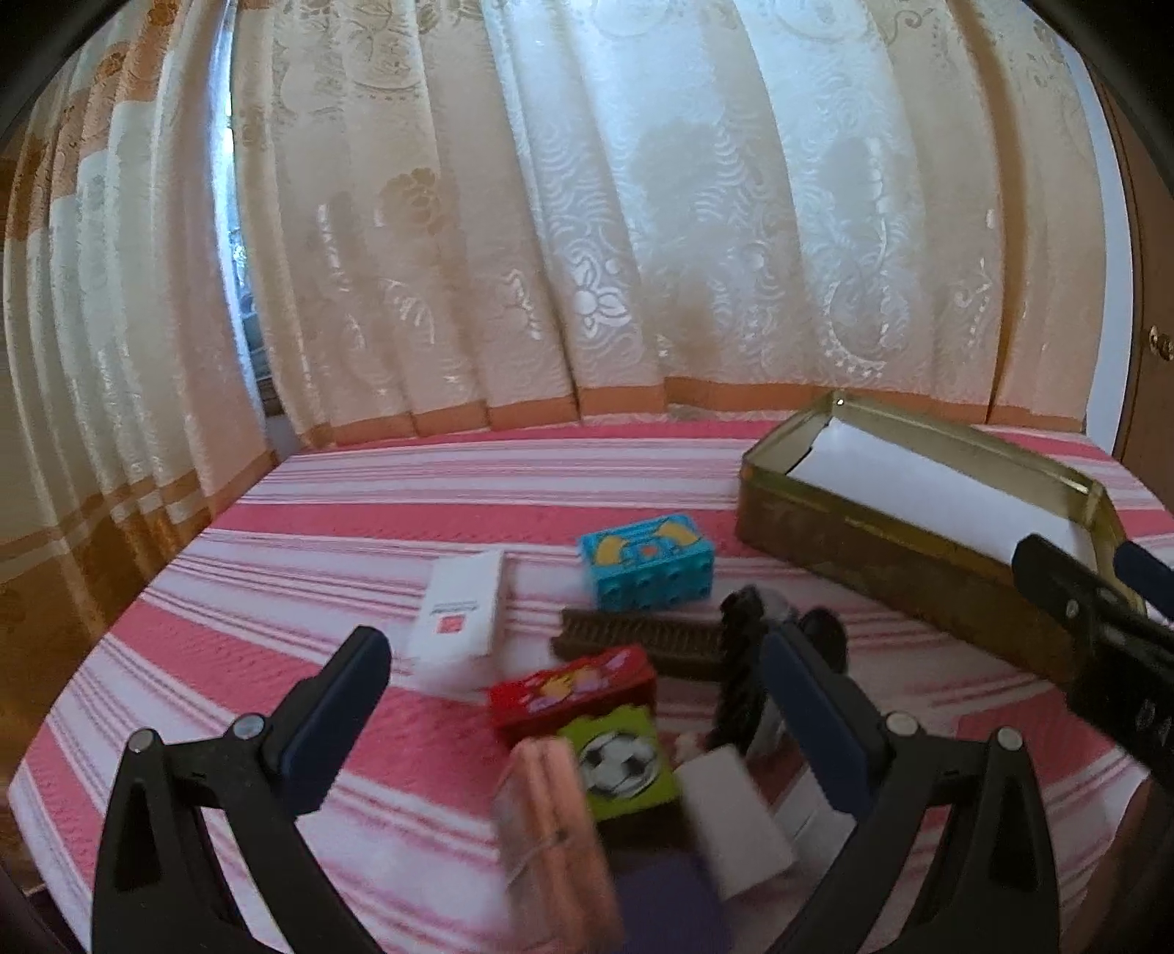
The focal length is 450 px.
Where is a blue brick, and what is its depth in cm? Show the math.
Position in the image: (646, 562)
Edge pixels: (586, 581), (714, 551)
Apparent size = sqrt((714 - 586)^2 + (581 - 551)^2) = 131 px
True size: about 6.6 cm
Depth = focal length * true size / apparent size = 450 * 6.6 / 131 = 22.7 cm
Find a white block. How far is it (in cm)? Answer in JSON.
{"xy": [727, 815], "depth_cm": 10.0}
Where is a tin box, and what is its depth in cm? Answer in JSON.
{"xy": [866, 544], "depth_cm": 19.6}
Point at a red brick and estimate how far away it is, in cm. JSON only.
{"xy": [573, 694], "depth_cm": 15.3}
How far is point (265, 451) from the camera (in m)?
0.488
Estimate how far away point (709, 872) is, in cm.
9.0
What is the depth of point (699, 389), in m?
0.439
